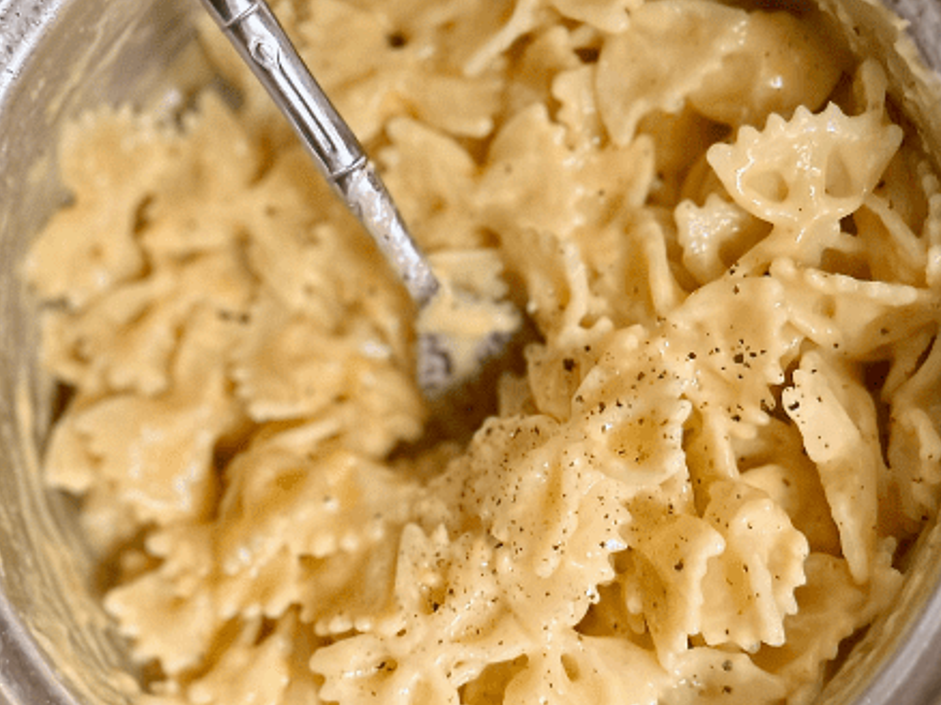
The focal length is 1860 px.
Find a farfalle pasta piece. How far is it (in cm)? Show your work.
Position in the image: (712, 65)
Edge pixels: (598, 72), (841, 56)
Apparent size = √((841 - 598)² + (72 - 56)²) = 244 px
Physical size ≈ 4.1 cm
Depth = focal length · physical size / apparent size = 1860 · 4.1 / 244 = 31.3 cm
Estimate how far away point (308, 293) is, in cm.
33.9
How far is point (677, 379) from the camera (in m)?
0.306
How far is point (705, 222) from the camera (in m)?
0.315
